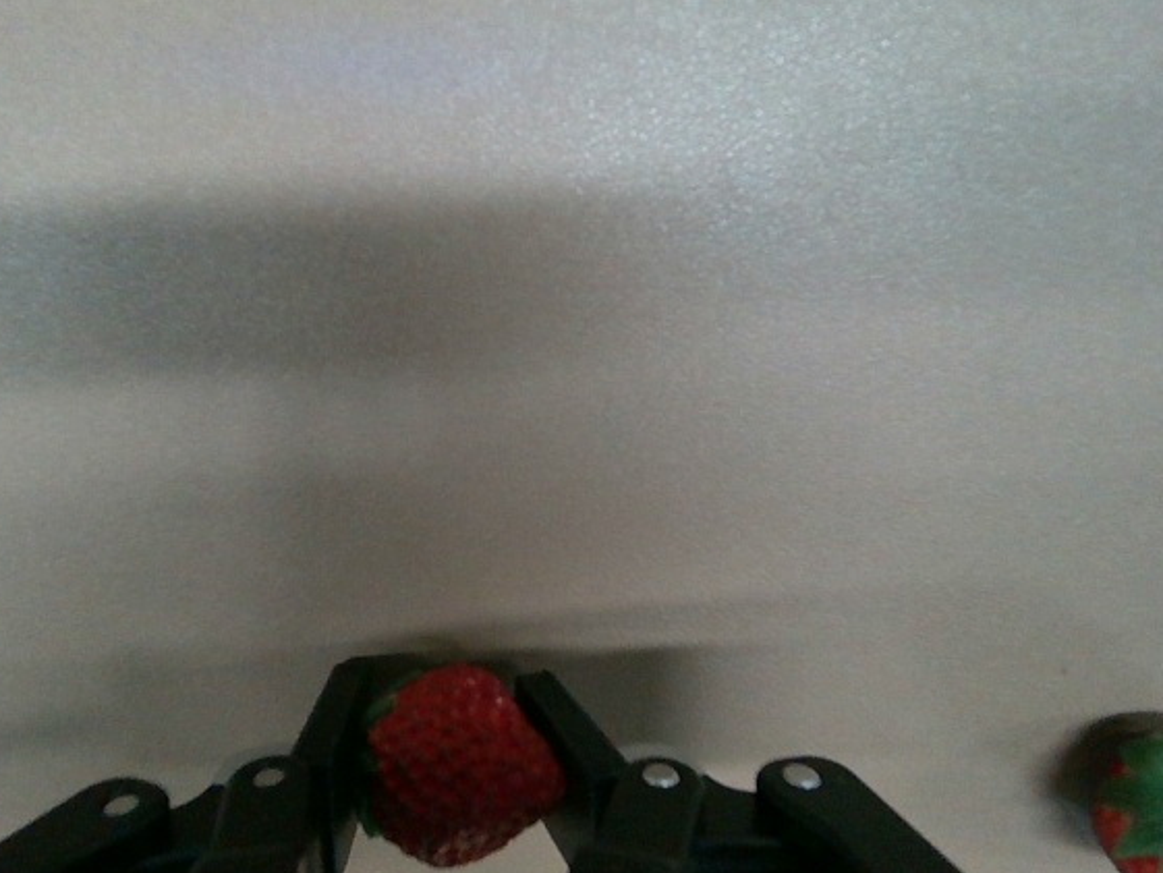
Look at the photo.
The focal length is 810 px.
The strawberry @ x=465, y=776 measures 31 millimeters across.
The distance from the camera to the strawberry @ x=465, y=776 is 126 millimeters.
